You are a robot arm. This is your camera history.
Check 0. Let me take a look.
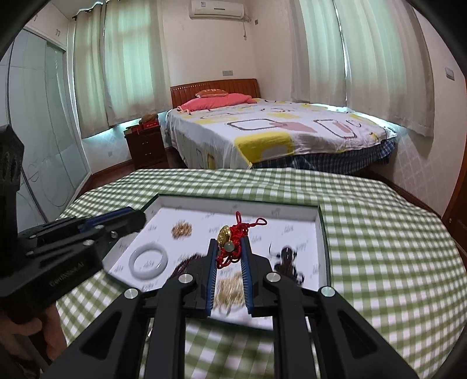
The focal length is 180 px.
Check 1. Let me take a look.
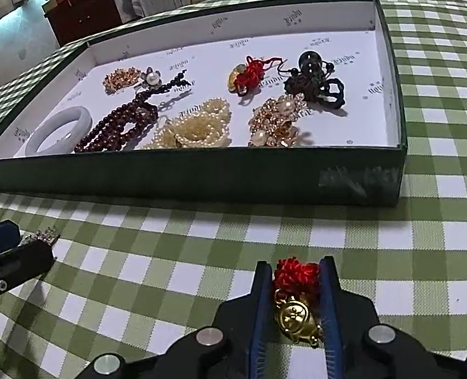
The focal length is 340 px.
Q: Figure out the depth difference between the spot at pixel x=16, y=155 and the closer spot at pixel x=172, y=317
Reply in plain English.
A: In this image, the spot at pixel x=16, y=155 is behind the spot at pixel x=172, y=317 by roughly 148 millimetres.
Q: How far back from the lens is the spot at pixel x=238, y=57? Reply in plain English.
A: In this image, the depth of the spot at pixel x=238, y=57 is roughly 277 millimetres.
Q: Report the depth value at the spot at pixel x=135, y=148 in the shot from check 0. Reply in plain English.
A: From the lens, the spot at pixel x=135, y=148 in the shot from check 0 is about 1928 millimetres away.
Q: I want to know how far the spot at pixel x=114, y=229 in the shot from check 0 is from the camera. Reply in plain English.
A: The spot at pixel x=114, y=229 in the shot from check 0 sits 116 millimetres from the camera.
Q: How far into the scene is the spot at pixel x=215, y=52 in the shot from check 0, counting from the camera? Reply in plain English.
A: The depth of the spot at pixel x=215, y=52 in the shot from check 0 is 1997 millimetres.
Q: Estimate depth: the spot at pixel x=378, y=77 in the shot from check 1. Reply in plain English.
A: Along the camera's viewing axis, the spot at pixel x=378, y=77 in the shot from check 1 is 207 millimetres out.
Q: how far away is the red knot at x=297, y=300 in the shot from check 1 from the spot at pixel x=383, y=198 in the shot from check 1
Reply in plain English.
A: The estimated distance from the red knot at x=297, y=300 in the shot from check 1 to the spot at pixel x=383, y=198 in the shot from check 1 is 60 millimetres.
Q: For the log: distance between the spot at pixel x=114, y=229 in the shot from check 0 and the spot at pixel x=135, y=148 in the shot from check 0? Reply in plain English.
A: The vector from the spot at pixel x=114, y=229 in the shot from check 0 to the spot at pixel x=135, y=148 in the shot from check 0 has a length of 2191 millimetres.
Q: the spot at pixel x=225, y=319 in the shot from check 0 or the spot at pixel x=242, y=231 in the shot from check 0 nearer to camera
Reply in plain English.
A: From the camera's viewpoint, the closer of the spot at pixel x=225, y=319 in the shot from check 0 and the spot at pixel x=242, y=231 in the shot from check 0 is the spot at pixel x=242, y=231 in the shot from check 0.
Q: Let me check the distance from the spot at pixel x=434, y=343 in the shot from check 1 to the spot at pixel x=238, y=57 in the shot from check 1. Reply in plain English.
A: Measured point to point, the spot at pixel x=434, y=343 in the shot from check 1 and the spot at pixel x=238, y=57 in the shot from check 1 are 257 millimetres apart.
